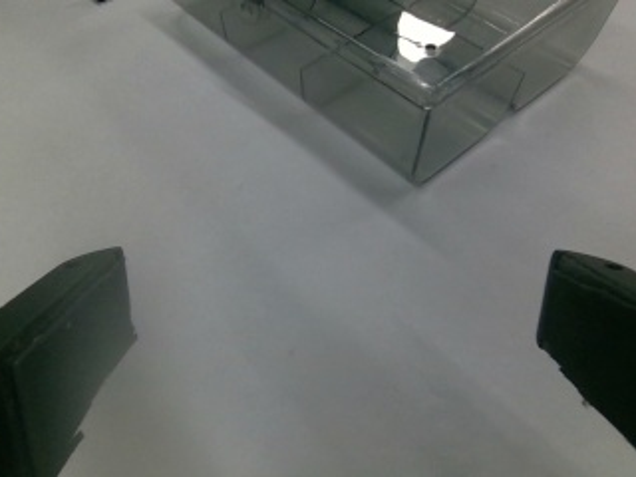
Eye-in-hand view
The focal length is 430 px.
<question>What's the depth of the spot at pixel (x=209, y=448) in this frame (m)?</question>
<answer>Its depth is about 0.122 metres.</answer>
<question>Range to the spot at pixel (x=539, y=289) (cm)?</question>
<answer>About 14.7 centimetres.</answer>
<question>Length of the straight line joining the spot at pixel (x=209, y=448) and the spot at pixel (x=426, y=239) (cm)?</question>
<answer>They're about 9.9 centimetres apart.</answer>
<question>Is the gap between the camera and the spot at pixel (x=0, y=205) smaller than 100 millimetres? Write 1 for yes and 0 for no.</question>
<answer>0</answer>
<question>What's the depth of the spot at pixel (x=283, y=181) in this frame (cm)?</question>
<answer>17.3 centimetres or so.</answer>
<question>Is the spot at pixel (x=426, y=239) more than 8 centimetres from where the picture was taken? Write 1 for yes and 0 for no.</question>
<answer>1</answer>
